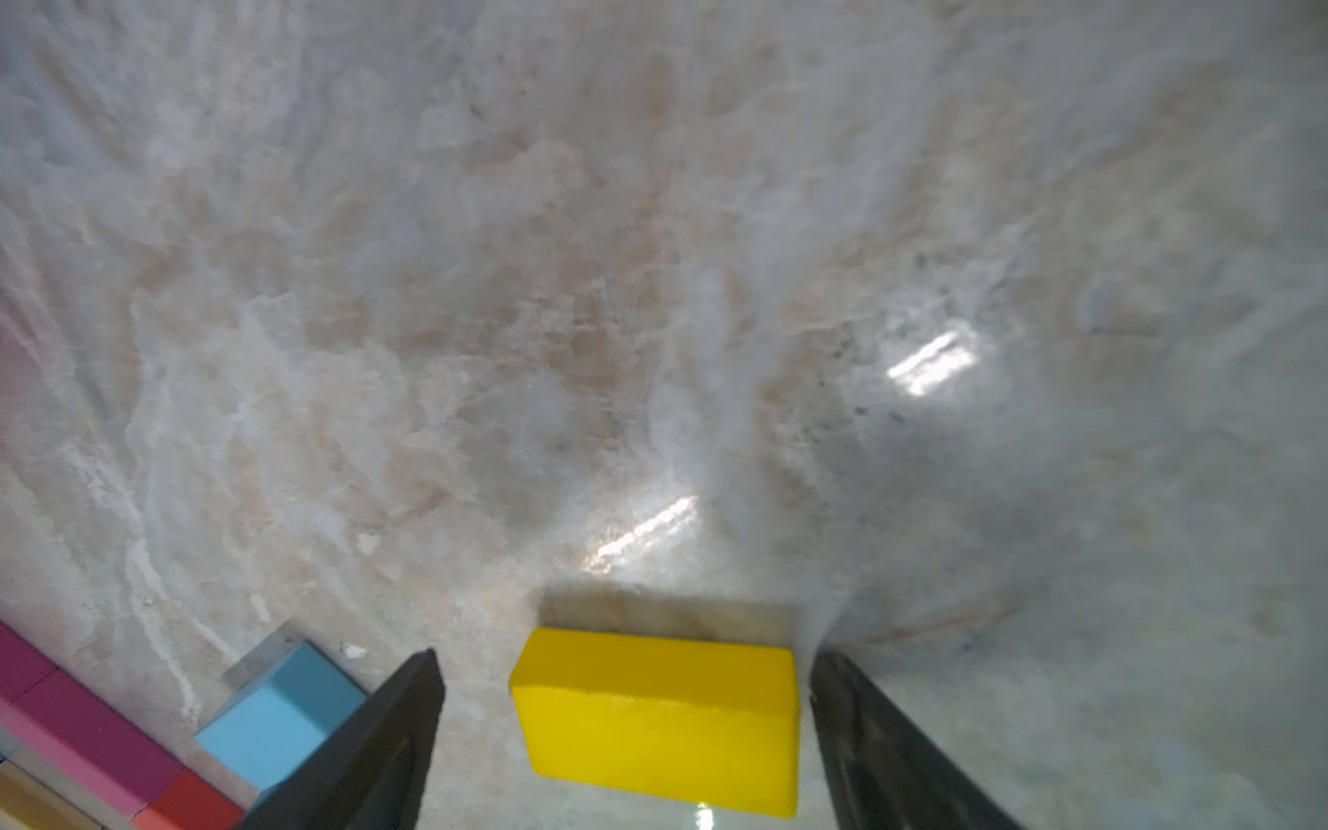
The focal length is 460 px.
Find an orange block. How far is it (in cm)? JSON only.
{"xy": [205, 805], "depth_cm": 19.4}
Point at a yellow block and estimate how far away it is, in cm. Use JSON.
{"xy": [671, 718], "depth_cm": 9.2}
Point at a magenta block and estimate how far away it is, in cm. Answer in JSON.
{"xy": [99, 748], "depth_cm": 18.1}
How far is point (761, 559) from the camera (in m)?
0.094
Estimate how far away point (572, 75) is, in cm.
6.7
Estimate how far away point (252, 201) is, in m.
0.086
